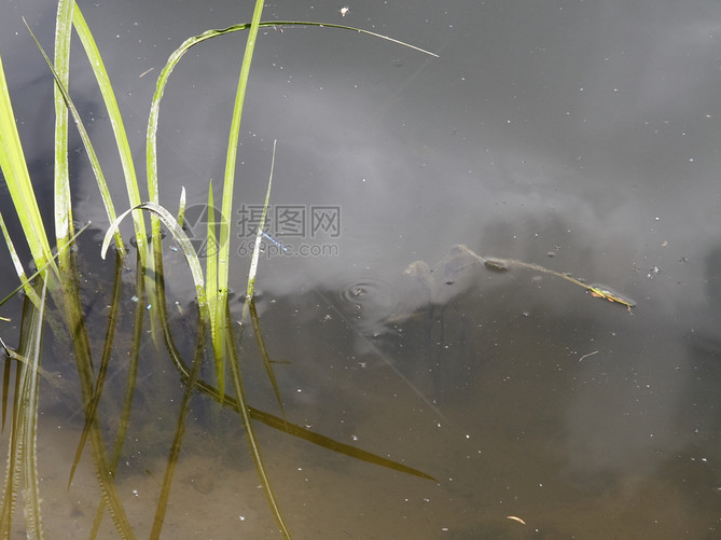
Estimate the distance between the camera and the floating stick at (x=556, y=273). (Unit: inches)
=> 39.0 inches
